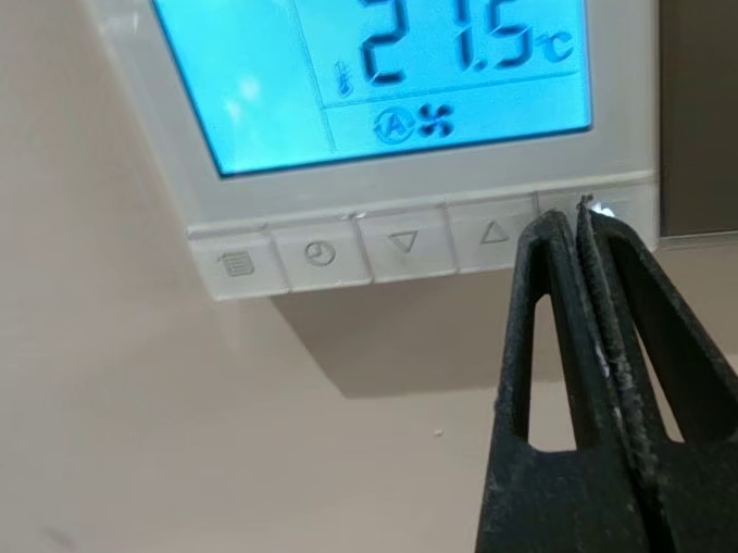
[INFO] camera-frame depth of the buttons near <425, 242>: 13.1 centimetres
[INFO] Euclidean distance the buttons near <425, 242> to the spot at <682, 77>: 5.4 centimetres
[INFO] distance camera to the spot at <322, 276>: 13.9 centimetres
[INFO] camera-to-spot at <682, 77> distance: 10.9 centimetres
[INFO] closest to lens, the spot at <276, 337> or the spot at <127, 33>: the spot at <127, 33>
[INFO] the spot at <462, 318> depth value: 16.1 centimetres
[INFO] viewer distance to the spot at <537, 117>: 11.4 centimetres
